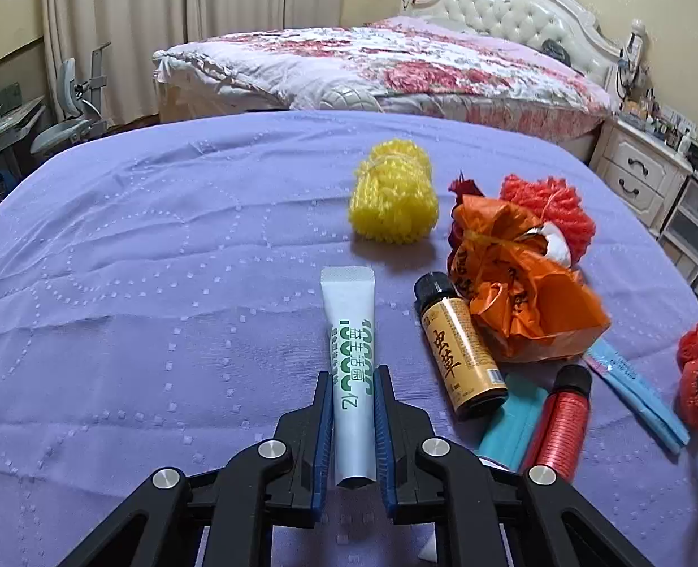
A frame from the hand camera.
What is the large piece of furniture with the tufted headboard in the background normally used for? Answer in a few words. Sleeping or resting on
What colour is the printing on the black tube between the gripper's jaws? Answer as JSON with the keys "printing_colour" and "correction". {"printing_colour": "green", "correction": "The tube between the jaws is white, not black."}
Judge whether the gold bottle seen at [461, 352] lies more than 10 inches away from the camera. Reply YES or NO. NO.
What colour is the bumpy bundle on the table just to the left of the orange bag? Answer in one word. Yellow
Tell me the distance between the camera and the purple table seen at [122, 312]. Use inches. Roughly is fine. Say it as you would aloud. Six inches.
